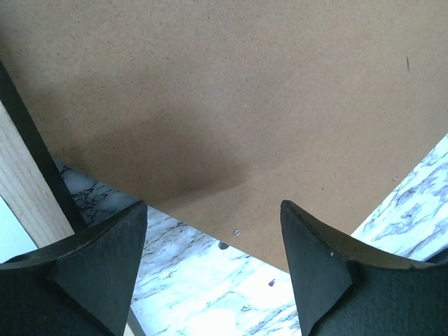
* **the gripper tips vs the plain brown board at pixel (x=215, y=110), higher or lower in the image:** lower
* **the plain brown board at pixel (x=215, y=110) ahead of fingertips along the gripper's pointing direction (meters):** 0.03
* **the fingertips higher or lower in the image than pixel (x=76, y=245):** higher
